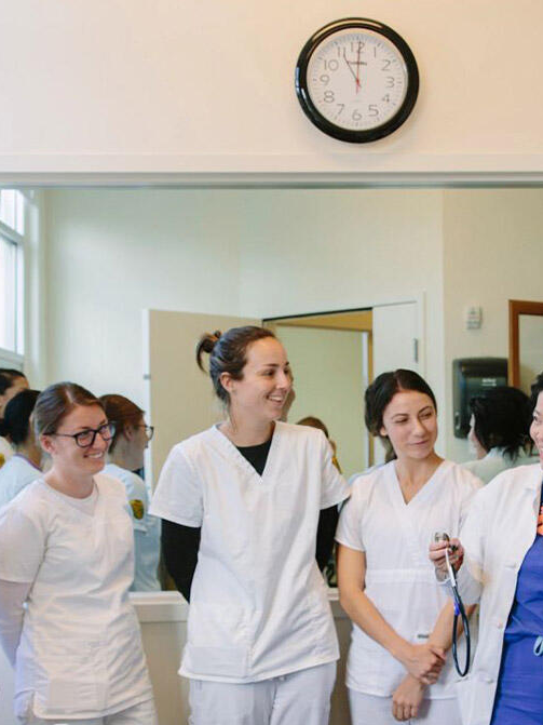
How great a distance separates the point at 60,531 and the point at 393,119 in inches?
53.2

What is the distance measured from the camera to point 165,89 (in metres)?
3.08

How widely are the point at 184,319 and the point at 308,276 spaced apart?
0.37m

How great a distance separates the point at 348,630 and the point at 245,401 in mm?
754

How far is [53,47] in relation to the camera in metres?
3.08

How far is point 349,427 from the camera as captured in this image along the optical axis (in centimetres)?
316

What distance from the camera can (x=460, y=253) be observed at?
3219 mm

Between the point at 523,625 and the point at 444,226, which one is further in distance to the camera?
the point at 444,226

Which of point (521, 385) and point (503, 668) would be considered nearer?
point (503, 668)

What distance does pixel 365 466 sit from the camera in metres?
3.13

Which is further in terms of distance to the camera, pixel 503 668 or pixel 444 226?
pixel 444 226

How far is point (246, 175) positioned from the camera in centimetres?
308

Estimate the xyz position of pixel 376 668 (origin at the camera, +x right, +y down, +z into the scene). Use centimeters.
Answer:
(26, 77, 281)

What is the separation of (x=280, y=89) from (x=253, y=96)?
73mm

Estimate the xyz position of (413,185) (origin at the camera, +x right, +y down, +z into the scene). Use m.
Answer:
(0.38, -0.47, 3.14)

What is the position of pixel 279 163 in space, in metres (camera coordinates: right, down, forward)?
(0.02, -0.51, 3.06)

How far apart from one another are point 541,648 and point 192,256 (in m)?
1.42

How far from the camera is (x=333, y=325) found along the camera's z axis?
127 inches

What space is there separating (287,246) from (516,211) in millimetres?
631

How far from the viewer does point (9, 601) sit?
276 cm

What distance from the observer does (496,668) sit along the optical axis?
2581mm
